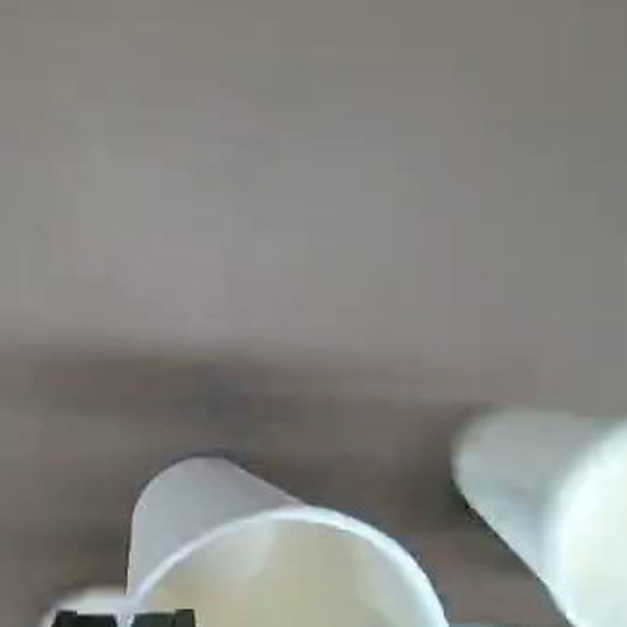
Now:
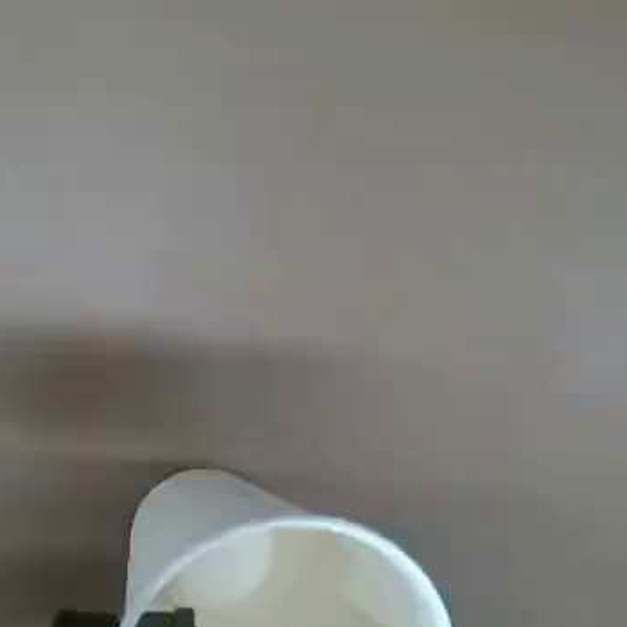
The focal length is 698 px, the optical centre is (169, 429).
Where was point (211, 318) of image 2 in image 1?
[529, 250]
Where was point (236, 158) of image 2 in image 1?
[551, 115]
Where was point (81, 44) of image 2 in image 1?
[427, 34]
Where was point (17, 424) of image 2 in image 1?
[372, 344]
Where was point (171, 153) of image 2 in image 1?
[498, 116]
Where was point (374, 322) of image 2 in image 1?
out of view
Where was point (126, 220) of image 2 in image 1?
[461, 173]
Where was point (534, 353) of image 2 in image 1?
out of view
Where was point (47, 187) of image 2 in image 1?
[398, 152]
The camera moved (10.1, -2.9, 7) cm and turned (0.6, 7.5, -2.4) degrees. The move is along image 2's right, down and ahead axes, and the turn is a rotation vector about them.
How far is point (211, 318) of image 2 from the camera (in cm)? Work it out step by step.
Same point in image 1: (529, 250)
Lens distortion: small
Without the rotation = (529, 250) rotated by (-0.6, -7.5, 2.4) degrees = (426, 280)
Disparity in x = 426 - 211 = 215 px
Pixels from centre = 426 - 169 = 257 px
Depth = (focal length * move right - pixels from centre * move ahead) / disparity = (698 * 10.1 - 257 * 7) / 215 = (7049.8 - 1799) / 215 = 5250.8 / 215 = 24.4 cm
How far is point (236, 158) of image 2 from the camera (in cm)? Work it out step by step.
Same point in image 1: (551, 115)
Lens distortion: small
Without the rotation = (551, 115) rotated by (-0.6, -7.5, 2.4) degrees = (450, 156)
Disparity in x = 450 - 236 = 214 px
Pixels from centre = 450 - 169 = 281 px
Depth = (focal length * move right - pixels from centre * move ahead) / disparity = (698 * 10.1 - 281 * 7) / 214 = (7049.8 - 1967) / 214 = 5082.8 / 214 = 23.8 cm
